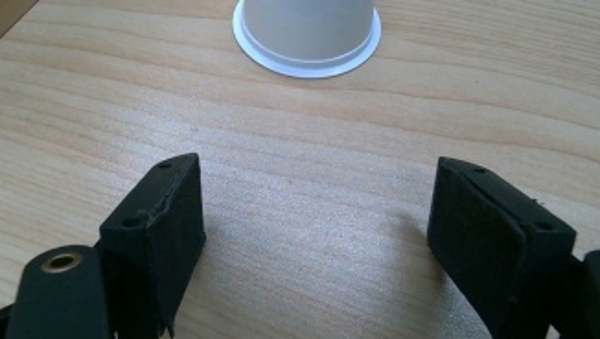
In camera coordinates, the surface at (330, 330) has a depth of 9.6 cm.
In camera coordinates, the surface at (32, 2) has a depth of 14.3 cm.
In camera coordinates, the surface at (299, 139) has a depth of 12.2 cm.
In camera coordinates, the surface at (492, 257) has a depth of 7.2 cm.
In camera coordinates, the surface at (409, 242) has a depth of 10.8 cm.
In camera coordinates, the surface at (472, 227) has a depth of 7.8 cm.
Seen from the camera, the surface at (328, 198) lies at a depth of 11.3 cm.
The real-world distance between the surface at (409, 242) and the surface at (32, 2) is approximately 15.5 cm.
